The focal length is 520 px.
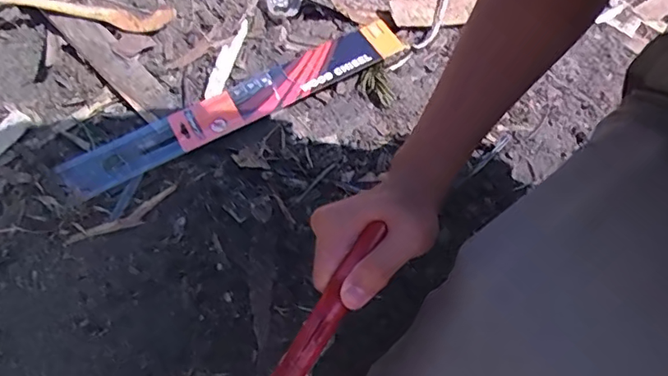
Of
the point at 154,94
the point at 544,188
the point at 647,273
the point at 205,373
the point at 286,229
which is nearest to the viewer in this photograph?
the point at 647,273

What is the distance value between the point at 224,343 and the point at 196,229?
0.141m

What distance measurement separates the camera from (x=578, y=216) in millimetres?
328

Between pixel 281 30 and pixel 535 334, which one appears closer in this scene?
pixel 535 334

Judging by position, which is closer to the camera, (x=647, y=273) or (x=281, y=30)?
(x=647, y=273)

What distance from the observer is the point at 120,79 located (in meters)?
0.705

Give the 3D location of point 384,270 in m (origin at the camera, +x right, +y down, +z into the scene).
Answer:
(0.033, 0.054, 0.345)

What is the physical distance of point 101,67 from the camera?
70.1 cm

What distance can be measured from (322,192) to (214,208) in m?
0.137

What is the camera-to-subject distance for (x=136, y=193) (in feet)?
2.128

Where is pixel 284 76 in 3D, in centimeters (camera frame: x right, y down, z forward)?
(-6.8, -15.2, 71.3)

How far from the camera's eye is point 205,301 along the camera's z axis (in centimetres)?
59.3

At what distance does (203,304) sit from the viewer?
1.939 ft

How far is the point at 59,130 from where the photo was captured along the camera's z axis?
2.259ft

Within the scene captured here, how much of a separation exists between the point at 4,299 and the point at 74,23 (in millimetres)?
374

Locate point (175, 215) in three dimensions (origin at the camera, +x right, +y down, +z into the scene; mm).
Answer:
(-195, 33, 638)

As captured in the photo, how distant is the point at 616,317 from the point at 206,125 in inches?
20.32

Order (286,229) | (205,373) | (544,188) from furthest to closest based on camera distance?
(286,229) > (205,373) > (544,188)

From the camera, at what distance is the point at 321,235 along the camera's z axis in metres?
0.371

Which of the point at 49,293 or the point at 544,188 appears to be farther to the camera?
the point at 49,293

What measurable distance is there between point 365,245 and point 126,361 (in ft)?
1.146

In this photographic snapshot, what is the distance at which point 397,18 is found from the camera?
77.4 cm

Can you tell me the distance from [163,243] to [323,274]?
1.077ft
